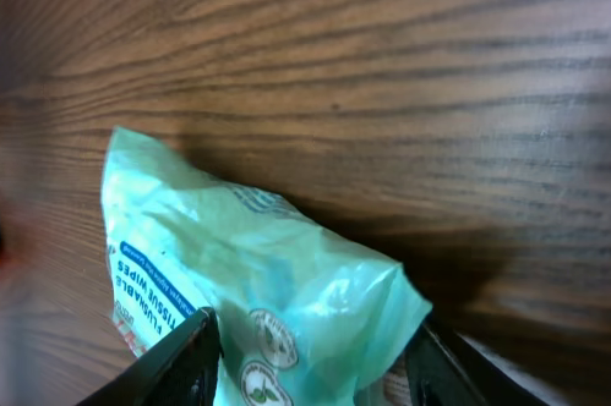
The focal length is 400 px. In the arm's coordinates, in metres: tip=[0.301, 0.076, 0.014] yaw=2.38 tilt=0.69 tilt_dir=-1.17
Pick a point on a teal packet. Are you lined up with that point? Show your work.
Teal packet: pixel (321, 308)
Spot straight below the gripper: (310, 329)
Gap right in the picture ≈ 0.007 m
Gap up in the picture ≈ 0.009 m
Picture right, in the arm's axes = (cos(yaw), sin(yaw)) = (cos(2.38), sin(2.38)) = (-0.724, 0.690)
Picture up, in the arm's axes = (-sin(yaw), cos(yaw)) = (-0.690, -0.724)
Move = gap right × picture right + gap up × picture up = 0.007 × (-0.724, 0.690) + 0.009 × (-0.690, -0.724) = (-0.011, -0.002) m
Goal = tip + move = (0.301, 0.076) + (-0.011, -0.002) = (0.290, 0.074) m
Length of the move = √((-0.011)² + (-0.002)²) = 0.011 m
Lined up (within 0.02 m)? 0.011 < 0.02, so yes
